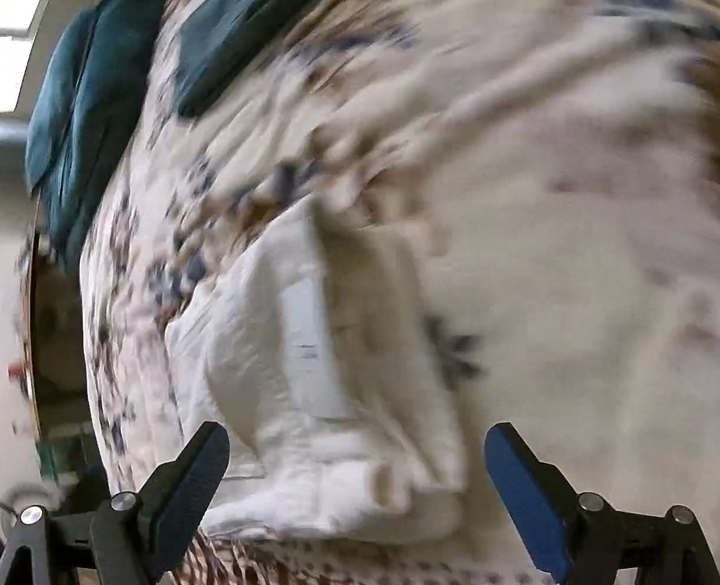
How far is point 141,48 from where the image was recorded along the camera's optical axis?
0.558 meters

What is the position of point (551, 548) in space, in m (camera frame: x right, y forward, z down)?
(0.044, 0.058, 0.056)

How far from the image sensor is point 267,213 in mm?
298

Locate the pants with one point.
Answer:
(323, 399)

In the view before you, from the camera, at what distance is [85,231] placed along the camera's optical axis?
2.538 ft

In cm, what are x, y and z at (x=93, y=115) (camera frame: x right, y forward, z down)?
(-51.0, 50.2, -35.9)

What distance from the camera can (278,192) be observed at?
0.953 ft

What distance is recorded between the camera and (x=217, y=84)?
1.171 feet

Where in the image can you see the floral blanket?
(593, 281)

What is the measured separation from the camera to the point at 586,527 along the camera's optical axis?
54mm

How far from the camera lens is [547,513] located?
0.063 m

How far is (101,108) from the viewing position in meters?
0.505
